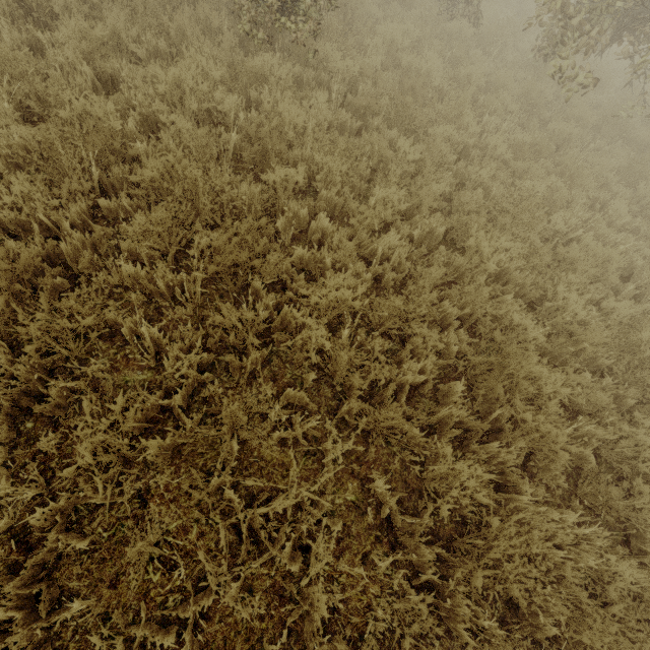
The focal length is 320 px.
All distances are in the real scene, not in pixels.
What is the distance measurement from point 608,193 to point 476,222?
13.0 feet

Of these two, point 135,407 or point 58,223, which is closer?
point 135,407

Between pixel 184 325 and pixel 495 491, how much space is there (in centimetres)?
338

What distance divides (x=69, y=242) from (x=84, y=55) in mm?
2860

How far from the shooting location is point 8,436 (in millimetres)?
2338

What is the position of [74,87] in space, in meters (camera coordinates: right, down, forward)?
(-2.98, -2.83, 3.87)

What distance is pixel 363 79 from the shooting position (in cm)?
561

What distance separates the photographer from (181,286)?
10.6ft

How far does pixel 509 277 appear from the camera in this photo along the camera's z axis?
4223 mm

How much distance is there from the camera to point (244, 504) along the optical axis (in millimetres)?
2316

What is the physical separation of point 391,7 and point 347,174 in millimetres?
5960

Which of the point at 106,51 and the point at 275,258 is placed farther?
the point at 106,51

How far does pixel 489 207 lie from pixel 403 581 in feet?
15.6

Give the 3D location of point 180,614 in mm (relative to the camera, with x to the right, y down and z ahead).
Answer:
(-874, 1750, 1962)

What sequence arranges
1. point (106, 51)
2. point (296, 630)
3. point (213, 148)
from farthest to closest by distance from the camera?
point (106, 51), point (213, 148), point (296, 630)

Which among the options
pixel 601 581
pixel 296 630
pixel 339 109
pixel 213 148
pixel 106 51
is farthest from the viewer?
pixel 339 109

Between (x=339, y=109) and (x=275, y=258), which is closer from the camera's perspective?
(x=275, y=258)

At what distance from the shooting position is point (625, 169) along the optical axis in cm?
655

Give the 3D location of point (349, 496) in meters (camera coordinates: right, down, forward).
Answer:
(0.19, 1.33, 2.52)

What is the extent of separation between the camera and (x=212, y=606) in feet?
7.32

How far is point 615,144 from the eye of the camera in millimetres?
7266

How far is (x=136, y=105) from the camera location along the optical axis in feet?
13.3

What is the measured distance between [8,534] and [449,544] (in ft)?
10.7
